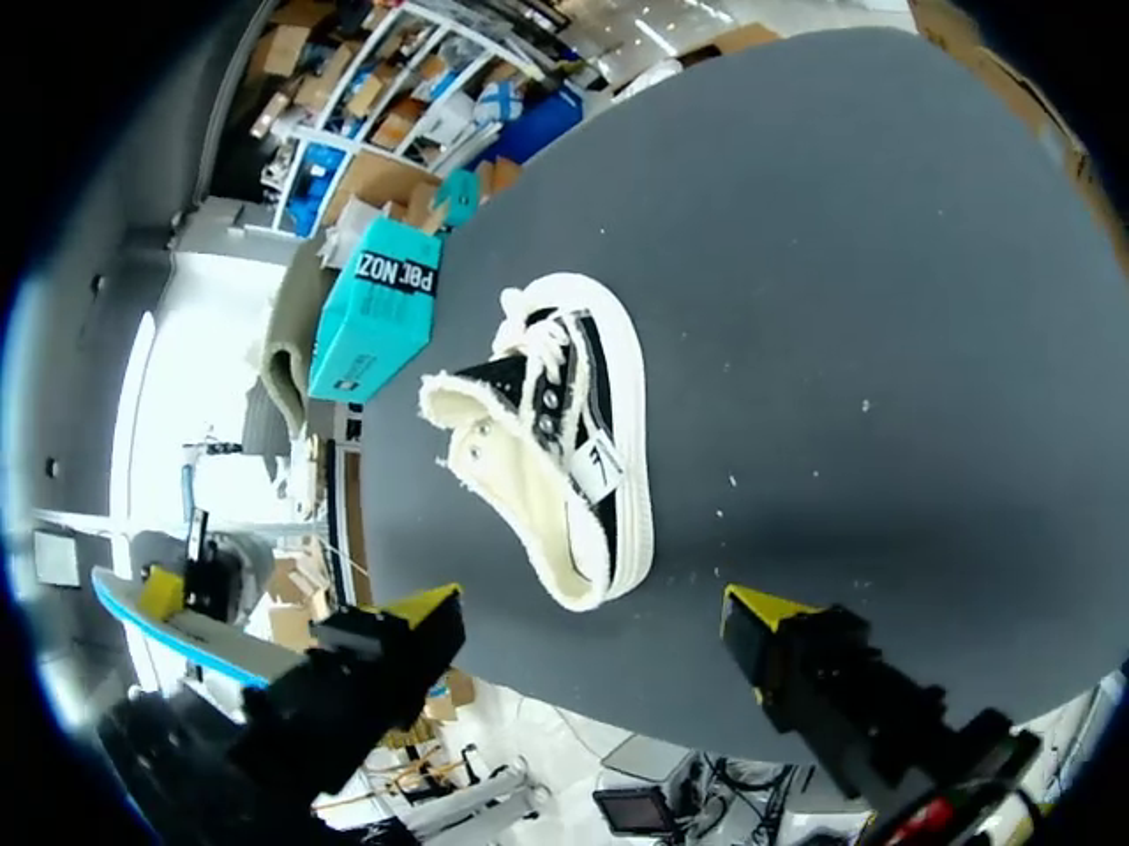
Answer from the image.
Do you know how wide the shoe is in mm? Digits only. 175
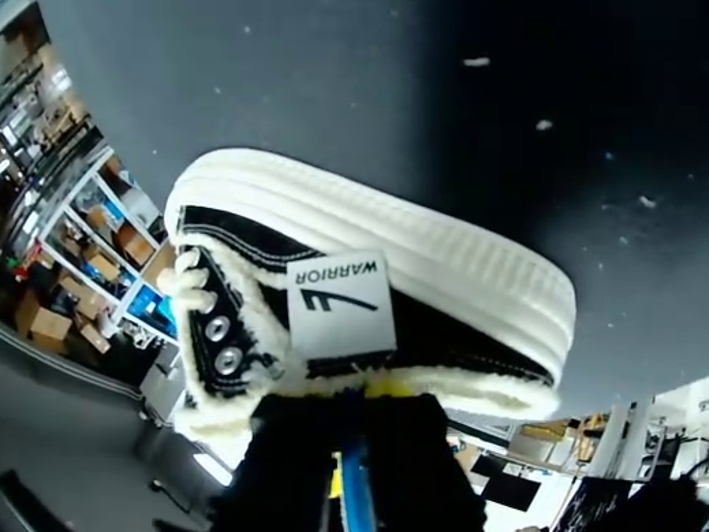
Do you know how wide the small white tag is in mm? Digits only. 35
